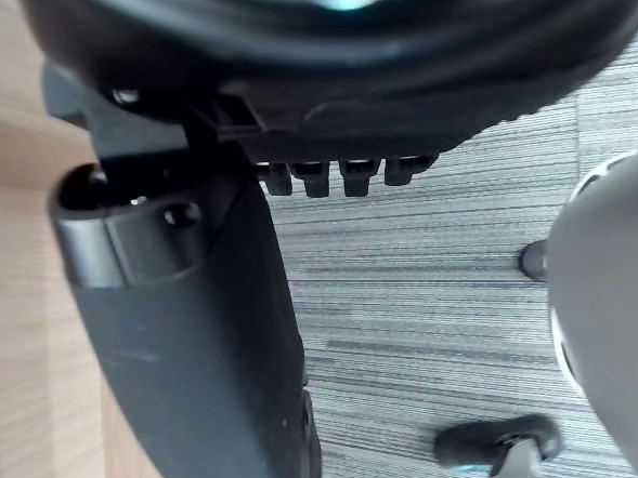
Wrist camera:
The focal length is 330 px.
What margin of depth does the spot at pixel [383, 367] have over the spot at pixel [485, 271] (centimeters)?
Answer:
8.2 centimetres
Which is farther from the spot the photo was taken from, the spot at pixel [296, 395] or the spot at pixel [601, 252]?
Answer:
the spot at pixel [601, 252]
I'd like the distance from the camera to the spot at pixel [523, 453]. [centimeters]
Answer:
44.6 centimetres
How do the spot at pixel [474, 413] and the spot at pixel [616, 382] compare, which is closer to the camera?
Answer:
the spot at pixel [616, 382]
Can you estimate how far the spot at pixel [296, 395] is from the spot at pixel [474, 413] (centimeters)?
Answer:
58.9 centimetres
